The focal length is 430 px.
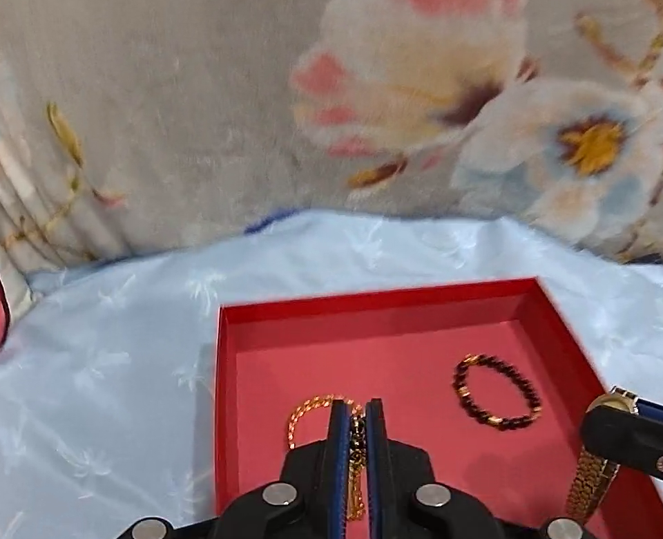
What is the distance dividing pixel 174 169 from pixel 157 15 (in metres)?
0.142

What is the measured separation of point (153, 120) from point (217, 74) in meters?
0.071

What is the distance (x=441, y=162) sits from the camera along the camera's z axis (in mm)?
351

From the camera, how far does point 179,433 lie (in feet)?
0.867

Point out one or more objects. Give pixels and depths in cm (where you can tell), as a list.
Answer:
- gold bracelet (305, 414)
- gold chain (355, 475)
- floral blanket (426, 60): 28.4 cm
- red tray (573, 350): 26.0 cm
- dark bead bracelet (495, 402)

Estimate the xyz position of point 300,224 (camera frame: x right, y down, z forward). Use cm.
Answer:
(-2.9, -4.2, 39.4)

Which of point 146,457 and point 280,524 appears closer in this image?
point 280,524

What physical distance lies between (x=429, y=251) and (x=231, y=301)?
182mm

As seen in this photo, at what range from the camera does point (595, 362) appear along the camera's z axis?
29.4 centimetres

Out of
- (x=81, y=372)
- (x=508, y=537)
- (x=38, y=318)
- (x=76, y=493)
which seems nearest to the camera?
(x=508, y=537)

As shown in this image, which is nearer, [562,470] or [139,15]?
[562,470]

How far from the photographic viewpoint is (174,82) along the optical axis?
0.304m

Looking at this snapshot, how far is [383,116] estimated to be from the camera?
322mm

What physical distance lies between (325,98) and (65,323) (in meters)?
0.301

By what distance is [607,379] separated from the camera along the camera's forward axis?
283 mm

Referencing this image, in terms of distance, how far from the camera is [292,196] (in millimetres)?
389

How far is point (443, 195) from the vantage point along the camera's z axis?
1.244ft

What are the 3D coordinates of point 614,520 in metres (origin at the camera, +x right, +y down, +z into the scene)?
(0.184, 0.161, 0.195)
